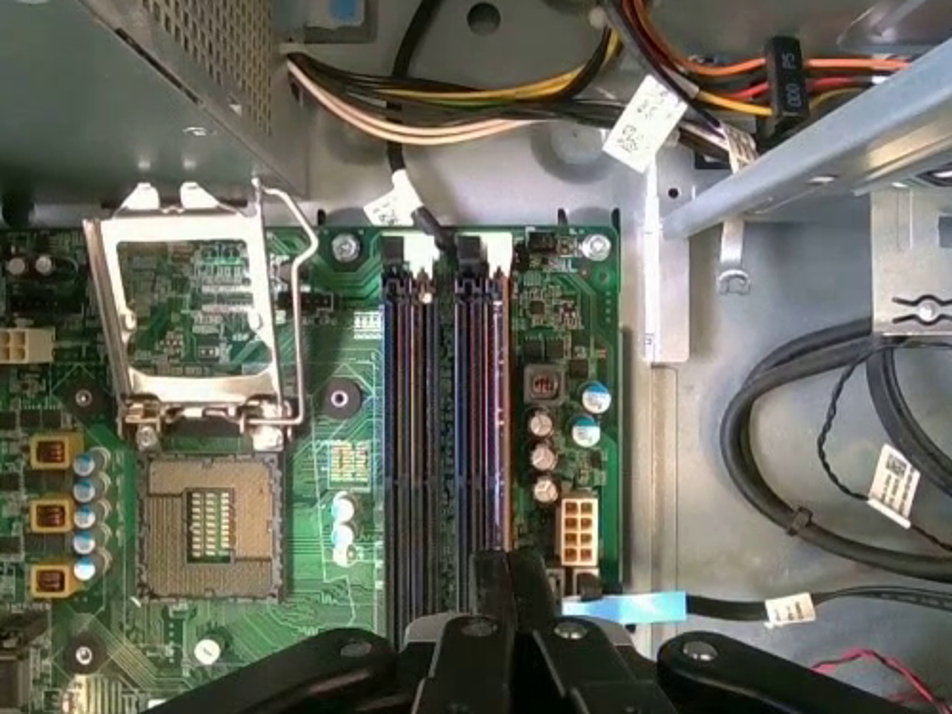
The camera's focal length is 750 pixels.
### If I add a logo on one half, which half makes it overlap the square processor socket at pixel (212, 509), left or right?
Left.

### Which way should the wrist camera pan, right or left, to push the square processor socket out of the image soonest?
Right.

